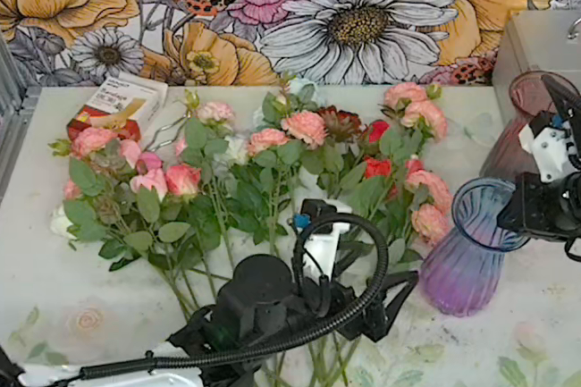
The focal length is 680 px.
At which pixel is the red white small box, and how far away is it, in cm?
(125, 103), 116.7 cm
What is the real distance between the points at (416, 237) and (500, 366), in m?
0.212
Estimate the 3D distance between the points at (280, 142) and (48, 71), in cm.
48.9
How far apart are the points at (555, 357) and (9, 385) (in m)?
0.692
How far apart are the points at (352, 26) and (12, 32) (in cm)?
59.0
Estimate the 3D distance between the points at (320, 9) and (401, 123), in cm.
23.7
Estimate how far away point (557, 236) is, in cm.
74.6
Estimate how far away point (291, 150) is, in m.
1.076
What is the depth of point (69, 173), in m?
1.001
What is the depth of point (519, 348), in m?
0.927
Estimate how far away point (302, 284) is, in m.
0.729
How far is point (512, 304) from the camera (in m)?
0.966
